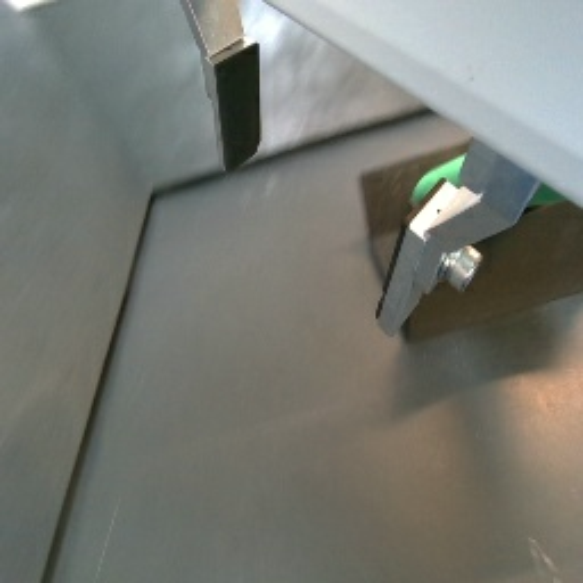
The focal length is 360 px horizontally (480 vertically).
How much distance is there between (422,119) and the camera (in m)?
0.388

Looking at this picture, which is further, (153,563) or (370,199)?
(370,199)

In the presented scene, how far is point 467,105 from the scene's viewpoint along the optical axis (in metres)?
0.066

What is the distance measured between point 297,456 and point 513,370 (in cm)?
12.8

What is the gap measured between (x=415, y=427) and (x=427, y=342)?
46 mm

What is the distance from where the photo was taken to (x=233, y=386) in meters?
0.232

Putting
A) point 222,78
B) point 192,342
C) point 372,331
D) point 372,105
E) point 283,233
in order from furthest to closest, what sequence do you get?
1. point 372,105
2. point 283,233
3. point 192,342
4. point 372,331
5. point 222,78

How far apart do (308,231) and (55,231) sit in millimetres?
206

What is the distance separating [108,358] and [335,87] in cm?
30.5

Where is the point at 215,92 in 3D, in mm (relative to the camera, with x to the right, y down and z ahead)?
(-29, -63, 147)

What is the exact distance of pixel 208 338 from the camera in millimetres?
261

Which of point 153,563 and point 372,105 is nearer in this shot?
point 153,563

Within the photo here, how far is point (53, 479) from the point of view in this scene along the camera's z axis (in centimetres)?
20.0

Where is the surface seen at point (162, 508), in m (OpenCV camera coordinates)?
(-0.067, 0.088, 0.193)

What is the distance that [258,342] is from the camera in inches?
9.82

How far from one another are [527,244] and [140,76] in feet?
1.307

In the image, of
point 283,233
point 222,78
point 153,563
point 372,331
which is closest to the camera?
point 222,78

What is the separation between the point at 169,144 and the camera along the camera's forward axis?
397 millimetres

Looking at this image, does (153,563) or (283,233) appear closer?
(153,563)

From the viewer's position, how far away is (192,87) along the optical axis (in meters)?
0.398

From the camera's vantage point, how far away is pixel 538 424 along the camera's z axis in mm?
180

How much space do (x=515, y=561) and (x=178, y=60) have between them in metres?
0.437

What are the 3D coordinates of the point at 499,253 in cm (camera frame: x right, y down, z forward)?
(11.9, -1.7, 19.6)
